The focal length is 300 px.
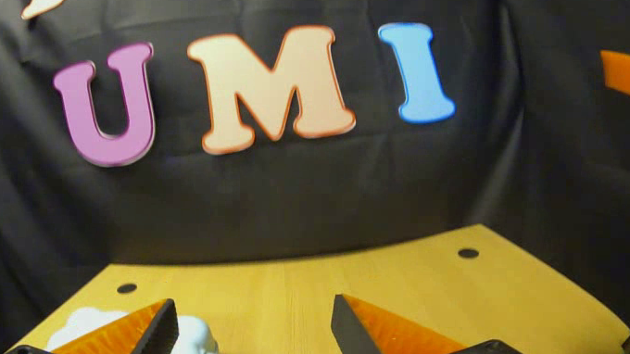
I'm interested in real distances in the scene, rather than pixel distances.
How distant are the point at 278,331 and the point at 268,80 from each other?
576mm

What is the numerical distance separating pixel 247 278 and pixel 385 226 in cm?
37.6

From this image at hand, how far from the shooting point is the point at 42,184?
0.58 meters

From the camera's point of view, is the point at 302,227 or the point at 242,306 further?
the point at 302,227

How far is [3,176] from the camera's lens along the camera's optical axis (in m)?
0.53

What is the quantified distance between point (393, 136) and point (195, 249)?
1.940 feet

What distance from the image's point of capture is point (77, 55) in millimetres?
516

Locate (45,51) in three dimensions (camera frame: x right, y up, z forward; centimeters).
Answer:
(-71.0, 41.0, 48.7)

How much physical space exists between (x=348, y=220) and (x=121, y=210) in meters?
0.59

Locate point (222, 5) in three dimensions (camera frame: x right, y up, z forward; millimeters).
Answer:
(-195, 469, 572)

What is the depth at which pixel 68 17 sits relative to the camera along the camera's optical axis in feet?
1.58

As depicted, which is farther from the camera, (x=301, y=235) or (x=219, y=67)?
(x=301, y=235)

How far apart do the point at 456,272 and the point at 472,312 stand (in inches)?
5.66

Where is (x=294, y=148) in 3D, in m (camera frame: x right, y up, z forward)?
(-0.045, 0.071, 0.657)

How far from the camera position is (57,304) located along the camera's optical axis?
2.094 ft

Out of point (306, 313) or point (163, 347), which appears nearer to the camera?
point (163, 347)

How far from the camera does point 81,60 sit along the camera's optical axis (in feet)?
1.71

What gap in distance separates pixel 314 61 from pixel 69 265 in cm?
98.2

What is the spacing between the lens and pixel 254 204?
2.238ft

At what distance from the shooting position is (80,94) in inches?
21.01

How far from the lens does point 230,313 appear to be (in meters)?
0.50
